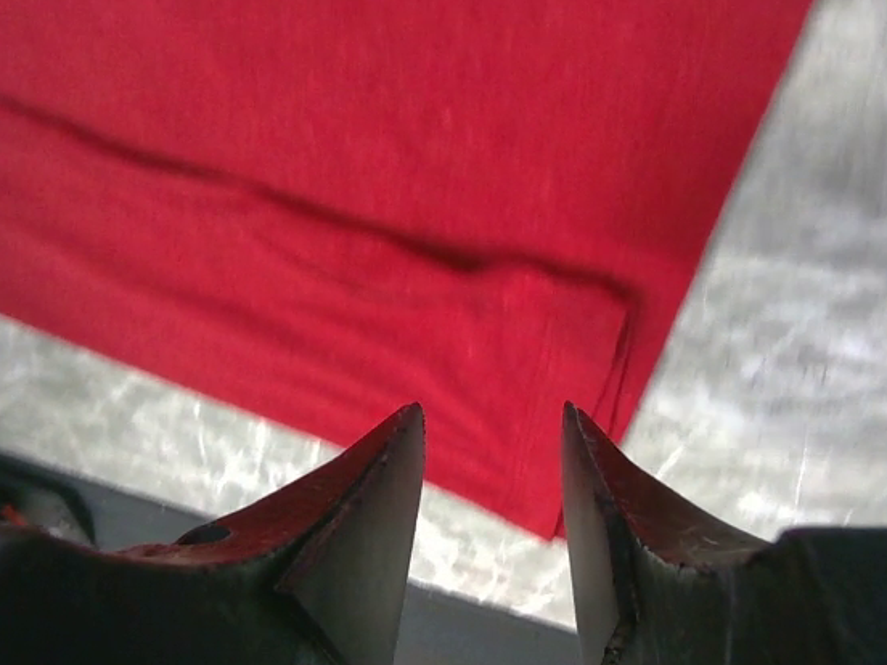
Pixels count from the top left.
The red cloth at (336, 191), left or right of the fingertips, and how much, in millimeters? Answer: Left 54 millimeters.
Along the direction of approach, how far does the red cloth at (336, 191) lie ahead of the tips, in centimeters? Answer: ~9.1 centimeters.
